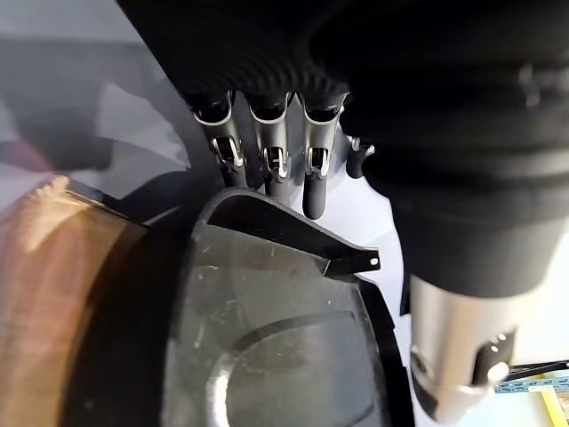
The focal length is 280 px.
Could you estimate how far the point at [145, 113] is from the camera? Roughly 4 in.
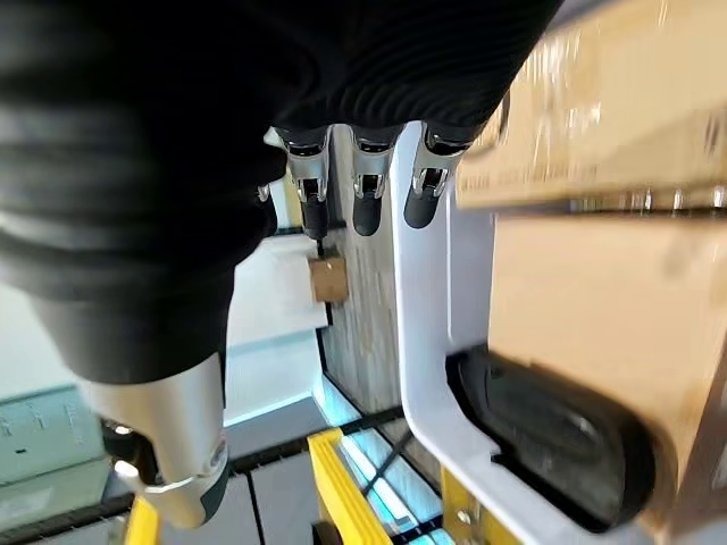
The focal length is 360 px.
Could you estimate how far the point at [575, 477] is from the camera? Roughly 14 in.
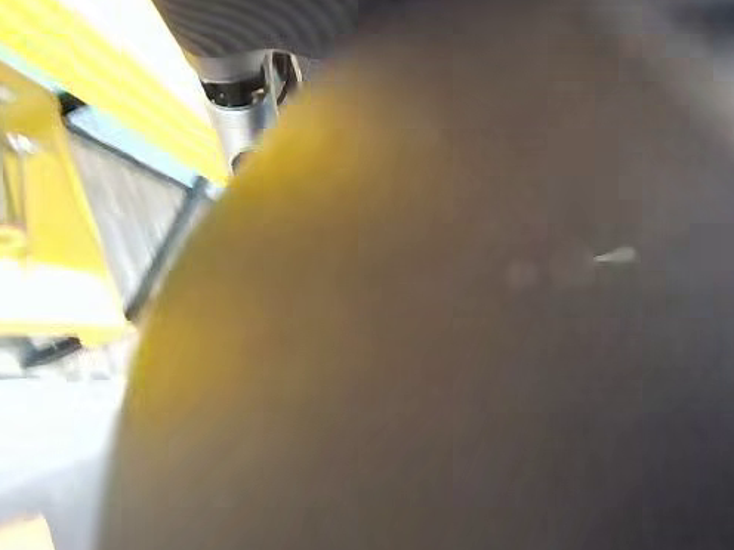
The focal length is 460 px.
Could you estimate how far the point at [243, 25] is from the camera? Roughly 4 in.
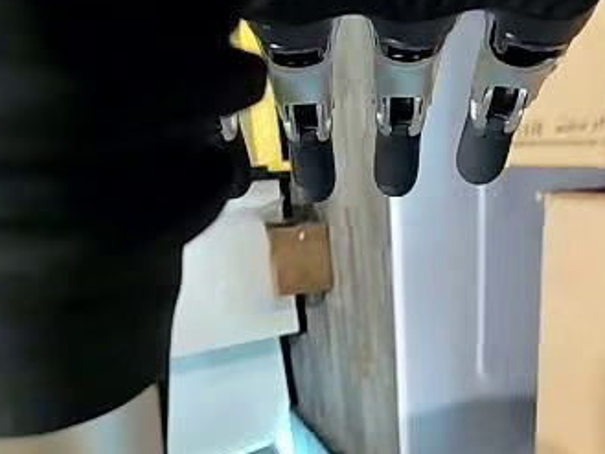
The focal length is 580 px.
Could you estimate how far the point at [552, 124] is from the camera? Roughly 14 in.
